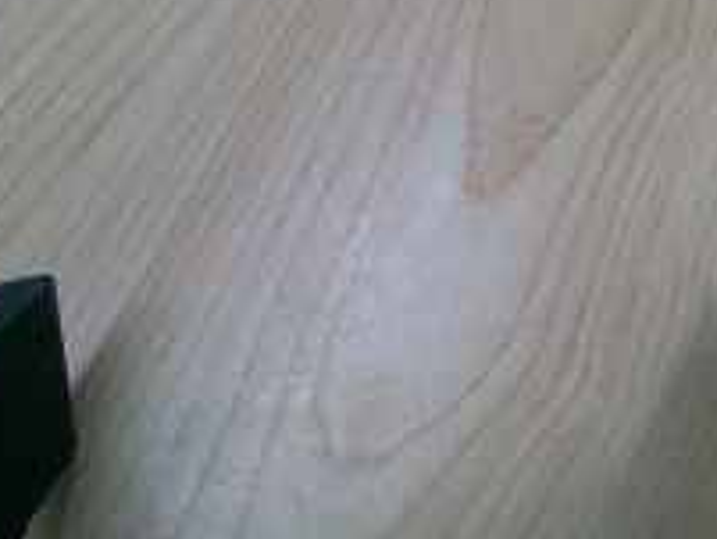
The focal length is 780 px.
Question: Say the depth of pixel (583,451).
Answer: ~3.0in

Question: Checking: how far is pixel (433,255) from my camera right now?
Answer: ~3.4in

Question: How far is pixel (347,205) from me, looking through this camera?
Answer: ~3.5in

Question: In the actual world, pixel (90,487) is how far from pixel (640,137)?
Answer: ~2.9in

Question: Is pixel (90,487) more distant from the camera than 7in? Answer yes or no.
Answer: no

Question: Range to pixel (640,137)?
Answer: ~3.7in

